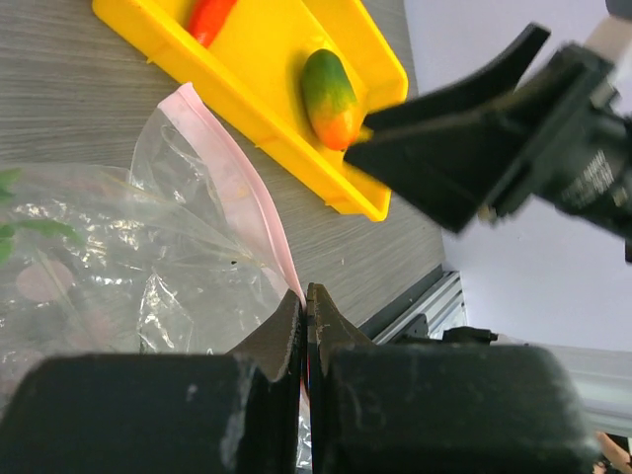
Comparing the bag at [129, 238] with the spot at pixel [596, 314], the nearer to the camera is the bag at [129, 238].
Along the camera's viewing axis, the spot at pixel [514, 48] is 9.0 in out.
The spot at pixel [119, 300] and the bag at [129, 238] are 1.8 in apart.
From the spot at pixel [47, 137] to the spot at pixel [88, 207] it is 2.1 in.
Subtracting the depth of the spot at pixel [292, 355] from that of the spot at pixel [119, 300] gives 7.8 in.
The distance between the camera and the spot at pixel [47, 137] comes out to 10.3 in.
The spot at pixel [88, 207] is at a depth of 10.7 in.
